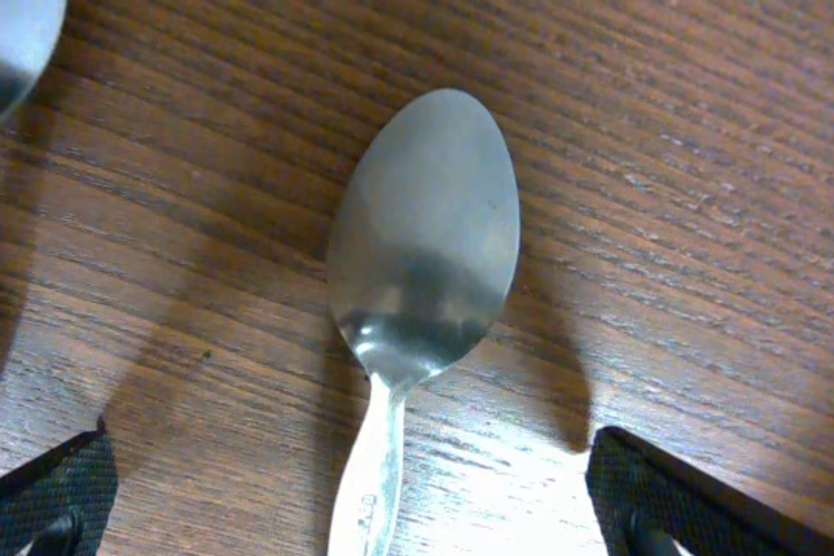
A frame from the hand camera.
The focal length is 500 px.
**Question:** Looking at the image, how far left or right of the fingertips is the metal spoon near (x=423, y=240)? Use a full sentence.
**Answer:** Measured left/right from the fingertips, the metal spoon near (x=423, y=240) sits 11 mm to the right.

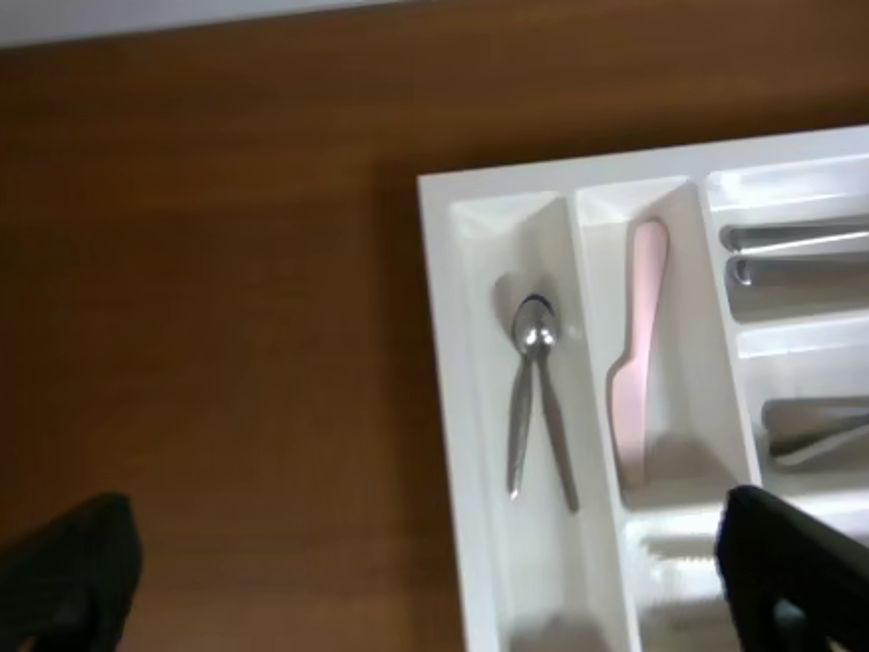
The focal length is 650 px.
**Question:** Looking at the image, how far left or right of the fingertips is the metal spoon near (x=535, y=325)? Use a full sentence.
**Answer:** Measured left/right from the fingertips, the metal spoon near (x=535, y=325) sits 68 mm to the right.

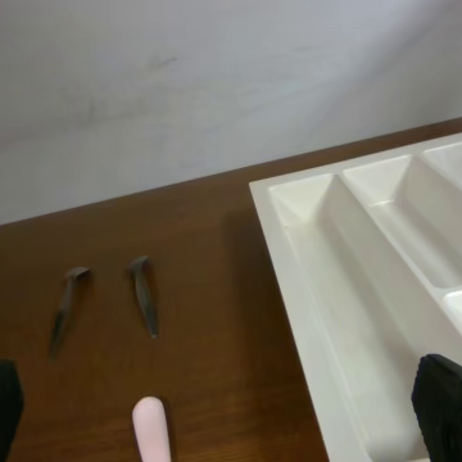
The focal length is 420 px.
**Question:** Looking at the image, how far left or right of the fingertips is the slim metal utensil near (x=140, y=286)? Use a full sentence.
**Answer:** Measured left/right from the fingertips, the slim metal utensil near (x=140, y=286) sits 80 mm to the left.

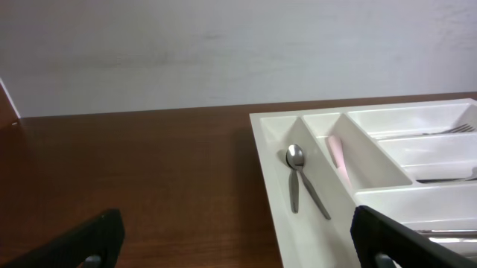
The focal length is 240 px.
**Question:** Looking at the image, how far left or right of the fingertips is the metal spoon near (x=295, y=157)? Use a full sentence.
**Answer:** Measured left/right from the fingertips, the metal spoon near (x=295, y=157) sits 90 mm to the right.

